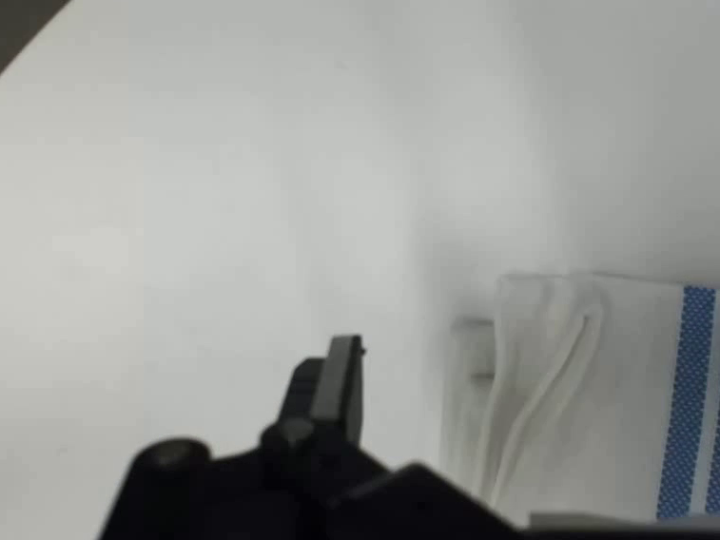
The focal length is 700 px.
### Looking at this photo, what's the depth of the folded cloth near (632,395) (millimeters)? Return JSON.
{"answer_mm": 225}

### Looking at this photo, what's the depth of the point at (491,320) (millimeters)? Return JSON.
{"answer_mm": 246}

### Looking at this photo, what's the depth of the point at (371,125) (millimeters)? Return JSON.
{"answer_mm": 256}

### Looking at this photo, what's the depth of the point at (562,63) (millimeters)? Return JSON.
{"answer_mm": 236}

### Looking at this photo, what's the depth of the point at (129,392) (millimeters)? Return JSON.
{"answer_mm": 290}

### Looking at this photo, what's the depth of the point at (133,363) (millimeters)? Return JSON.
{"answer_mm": 289}

